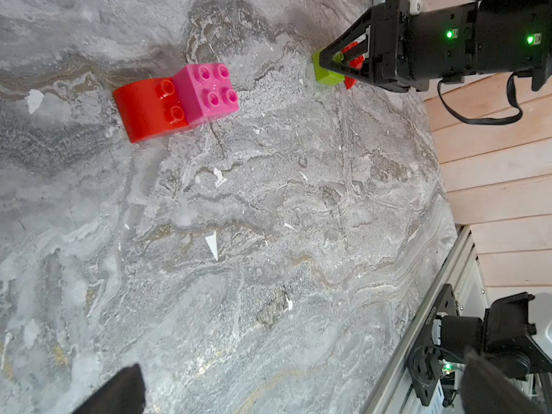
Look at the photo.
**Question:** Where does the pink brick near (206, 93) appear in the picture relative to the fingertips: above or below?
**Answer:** above

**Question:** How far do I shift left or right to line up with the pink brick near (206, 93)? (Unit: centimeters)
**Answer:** left by 6.2 cm

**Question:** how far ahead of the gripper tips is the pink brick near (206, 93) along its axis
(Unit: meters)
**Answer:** around 0.151 m

